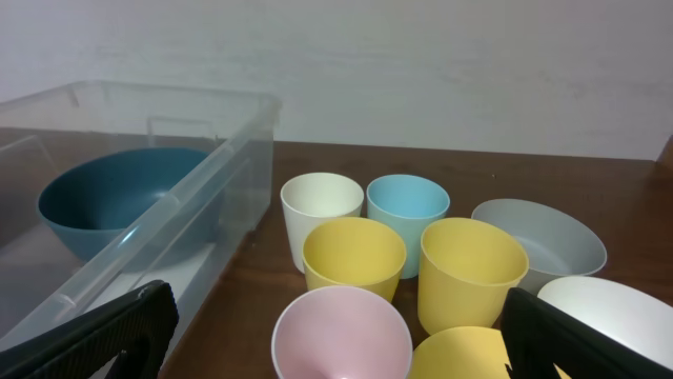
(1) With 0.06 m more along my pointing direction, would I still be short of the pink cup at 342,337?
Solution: yes
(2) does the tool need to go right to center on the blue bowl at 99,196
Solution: no
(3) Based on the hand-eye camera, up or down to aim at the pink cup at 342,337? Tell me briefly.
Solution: It's down.
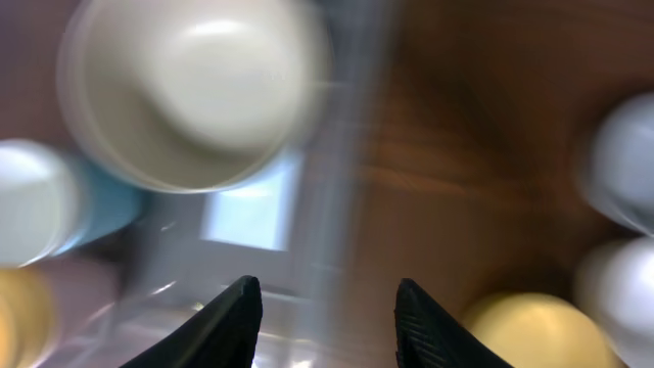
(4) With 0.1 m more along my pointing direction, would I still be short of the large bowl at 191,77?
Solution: yes
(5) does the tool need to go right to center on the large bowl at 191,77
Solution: no
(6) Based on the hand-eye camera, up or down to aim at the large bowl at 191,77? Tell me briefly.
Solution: It's up.
